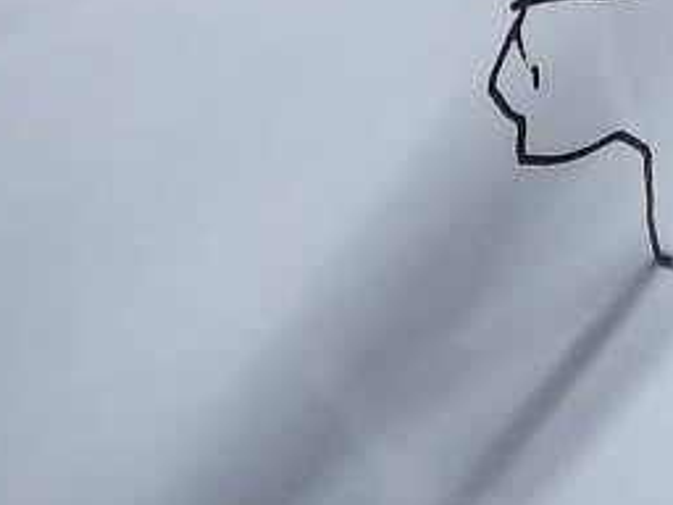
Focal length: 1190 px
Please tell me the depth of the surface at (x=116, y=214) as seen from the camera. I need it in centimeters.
About 27.6 cm.
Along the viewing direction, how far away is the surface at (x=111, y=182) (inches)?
About 10.7 in.
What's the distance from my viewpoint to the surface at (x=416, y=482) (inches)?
About 14.8 in.
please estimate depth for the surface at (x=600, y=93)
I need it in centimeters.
About 32.0 cm.
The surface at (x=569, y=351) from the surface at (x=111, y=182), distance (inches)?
About 6.6 in.
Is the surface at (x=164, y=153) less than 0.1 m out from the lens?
No.
